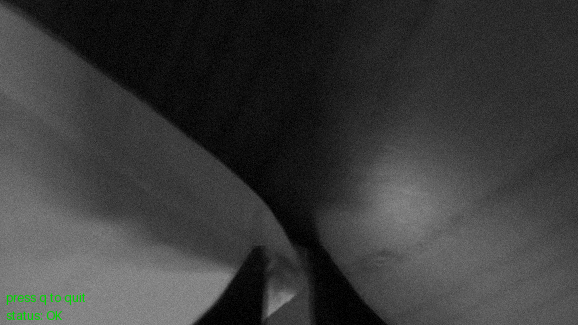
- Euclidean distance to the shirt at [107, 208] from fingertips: 6 centimetres
